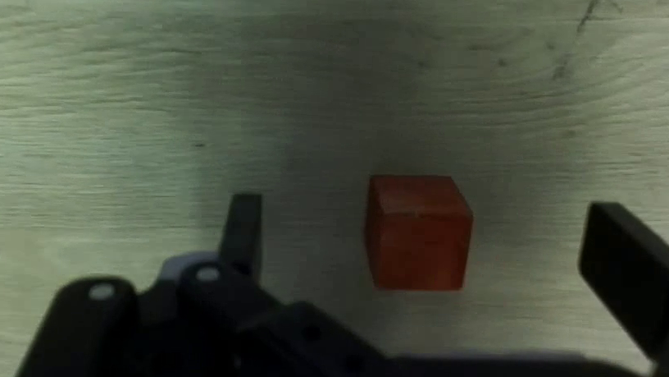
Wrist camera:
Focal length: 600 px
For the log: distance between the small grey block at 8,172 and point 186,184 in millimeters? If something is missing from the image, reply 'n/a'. n/a
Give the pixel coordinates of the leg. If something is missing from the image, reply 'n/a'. n/a
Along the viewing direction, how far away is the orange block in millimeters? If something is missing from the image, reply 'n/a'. 261 mm
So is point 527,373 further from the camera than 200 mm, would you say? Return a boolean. False
